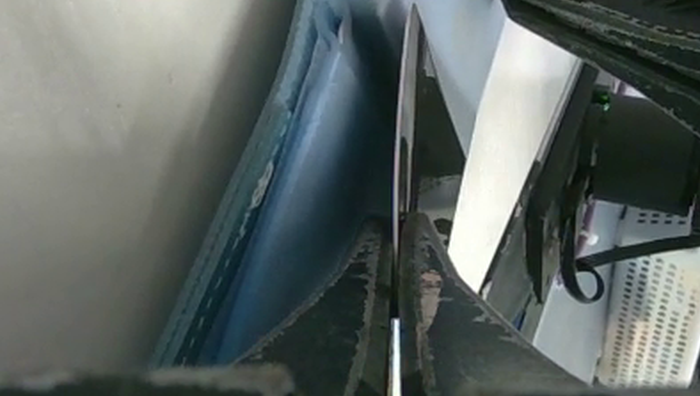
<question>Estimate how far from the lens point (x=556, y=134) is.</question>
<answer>15.6 in</answer>
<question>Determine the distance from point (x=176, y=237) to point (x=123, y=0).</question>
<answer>1.4 in</answer>
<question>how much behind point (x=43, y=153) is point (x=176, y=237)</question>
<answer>1.0 in</answer>
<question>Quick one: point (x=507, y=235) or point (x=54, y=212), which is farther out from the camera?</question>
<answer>point (x=507, y=235)</answer>
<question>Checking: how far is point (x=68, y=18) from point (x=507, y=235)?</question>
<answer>10.4 in</answer>
